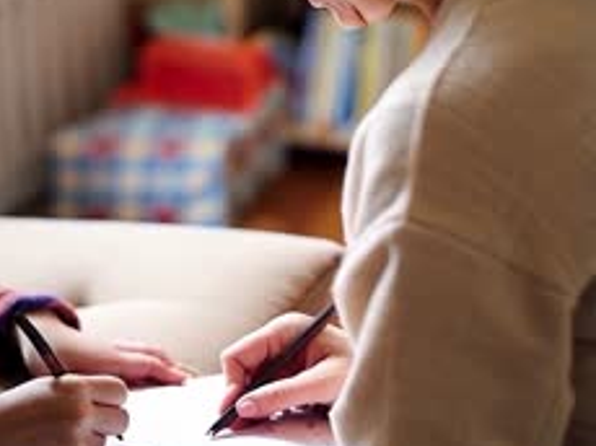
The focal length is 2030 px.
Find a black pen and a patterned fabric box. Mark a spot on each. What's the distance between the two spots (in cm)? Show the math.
Black pen: at (275, 366), depth ~ 145.3 cm
Patterned fabric box: at (167, 162), depth ~ 263.9 cm
Difference across the image ~ 15.2 cm
Depth difference = 263.9 - 145.3 = 118.6 cm
Distance = sqrt(difference across the image**2 + depth difference**2) = sqrt(15.2**2 + 118.6**2) = 119.6 cm
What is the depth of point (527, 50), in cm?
121.4
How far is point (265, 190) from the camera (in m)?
2.843
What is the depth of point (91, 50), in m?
2.910
